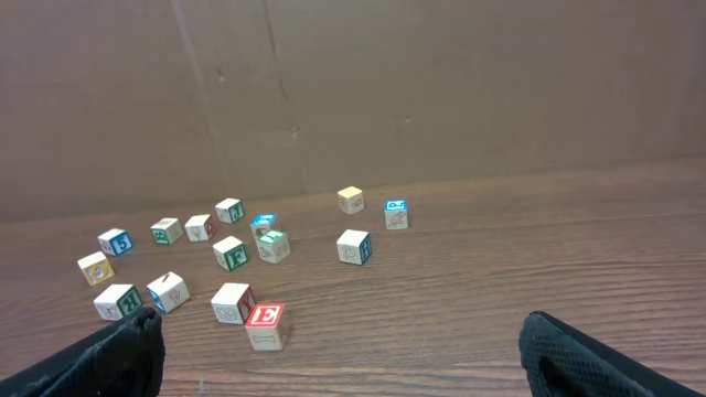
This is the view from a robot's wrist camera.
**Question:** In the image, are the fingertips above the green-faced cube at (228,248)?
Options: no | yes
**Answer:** no

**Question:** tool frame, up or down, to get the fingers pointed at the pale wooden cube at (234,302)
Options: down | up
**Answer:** down

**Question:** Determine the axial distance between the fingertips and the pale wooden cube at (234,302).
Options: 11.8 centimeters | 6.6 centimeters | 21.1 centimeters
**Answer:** 21.1 centimeters

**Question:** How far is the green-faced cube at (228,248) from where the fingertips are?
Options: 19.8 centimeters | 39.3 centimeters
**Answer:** 39.3 centimeters

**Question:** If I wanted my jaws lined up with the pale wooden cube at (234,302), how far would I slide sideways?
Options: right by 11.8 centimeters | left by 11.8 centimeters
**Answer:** left by 11.8 centimeters

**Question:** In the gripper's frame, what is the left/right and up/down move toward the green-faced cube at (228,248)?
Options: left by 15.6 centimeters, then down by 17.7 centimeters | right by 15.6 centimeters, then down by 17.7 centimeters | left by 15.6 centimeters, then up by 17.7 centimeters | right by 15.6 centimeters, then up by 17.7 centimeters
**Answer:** left by 15.6 centimeters, then down by 17.7 centimeters

